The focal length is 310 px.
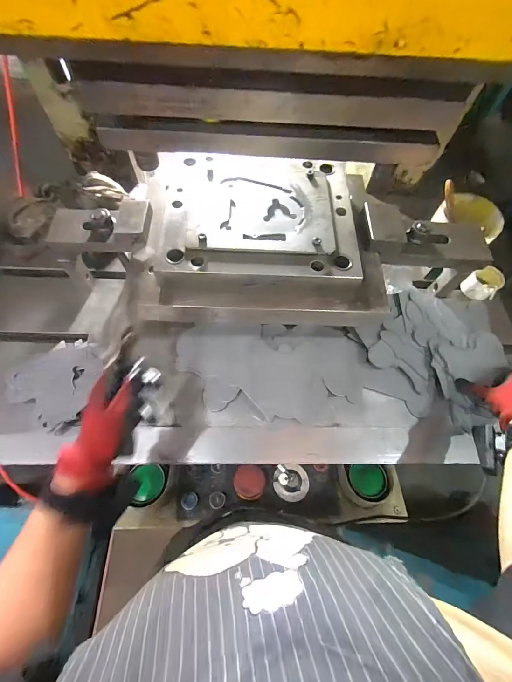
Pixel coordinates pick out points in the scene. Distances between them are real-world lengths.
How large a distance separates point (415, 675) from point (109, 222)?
25.85 inches

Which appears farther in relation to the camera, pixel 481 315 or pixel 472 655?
pixel 481 315

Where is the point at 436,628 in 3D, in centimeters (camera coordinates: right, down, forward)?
(11.0, 17.5, 18.6)

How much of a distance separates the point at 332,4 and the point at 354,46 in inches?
0.81

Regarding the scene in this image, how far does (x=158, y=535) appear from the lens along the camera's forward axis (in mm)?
542

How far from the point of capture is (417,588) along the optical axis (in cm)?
21.5

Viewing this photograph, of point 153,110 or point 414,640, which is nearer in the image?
point 414,640

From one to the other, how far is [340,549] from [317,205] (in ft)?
1.613

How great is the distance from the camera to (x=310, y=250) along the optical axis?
0.484 m

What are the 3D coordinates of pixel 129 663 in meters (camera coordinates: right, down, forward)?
(-0.083, 0.212, 0.201)

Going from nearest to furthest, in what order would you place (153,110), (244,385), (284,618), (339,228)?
(284,618) → (153,110) → (339,228) → (244,385)

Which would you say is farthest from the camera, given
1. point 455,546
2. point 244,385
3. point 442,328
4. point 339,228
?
point 455,546

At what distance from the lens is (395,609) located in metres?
0.204

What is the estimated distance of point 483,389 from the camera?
55.0 cm

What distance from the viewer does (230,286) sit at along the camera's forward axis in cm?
49.2

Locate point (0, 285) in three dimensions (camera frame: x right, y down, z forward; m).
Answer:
(-0.554, -0.120, 0.664)

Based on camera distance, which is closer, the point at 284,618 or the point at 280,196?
the point at 284,618

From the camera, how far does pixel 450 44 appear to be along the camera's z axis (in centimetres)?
15.0

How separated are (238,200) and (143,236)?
6.94 inches

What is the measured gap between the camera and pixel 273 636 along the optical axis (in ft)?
0.656

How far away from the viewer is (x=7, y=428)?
53.7 centimetres

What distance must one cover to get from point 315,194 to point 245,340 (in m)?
0.292

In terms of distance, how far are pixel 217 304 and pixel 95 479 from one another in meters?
0.294
